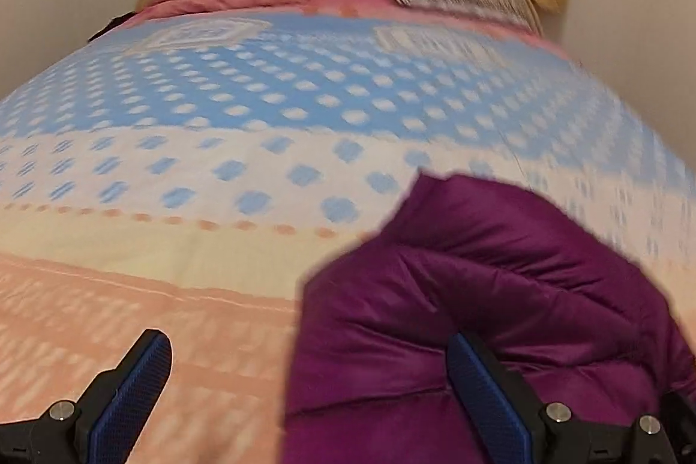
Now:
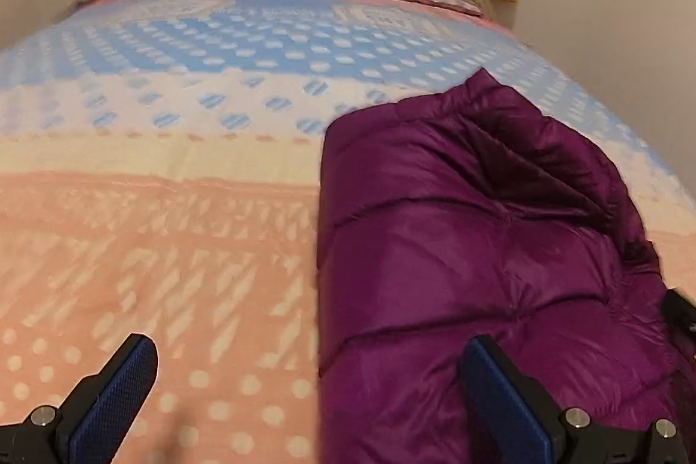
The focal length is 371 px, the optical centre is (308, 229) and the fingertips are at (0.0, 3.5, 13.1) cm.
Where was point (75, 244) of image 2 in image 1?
[77, 360]
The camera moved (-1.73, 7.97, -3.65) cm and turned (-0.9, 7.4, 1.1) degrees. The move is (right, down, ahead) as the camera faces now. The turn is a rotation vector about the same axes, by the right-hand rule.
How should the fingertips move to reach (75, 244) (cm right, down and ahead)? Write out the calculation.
Same point in image 1: (77, 360)
Lens distortion: too large to triangulate
Estimated depth ≈ 22.0 cm
Right of the camera ≈ -16.1 cm
Down from the camera ≈ 1.0 cm
Offset = (right, down, depth) - fingertips = (-16.1, 1.0, 22.0) - (0.0, 3.5, 13.1) = (-16.1, -2.5, 8.9) cm
Would the fingertips close on that exact spot? no
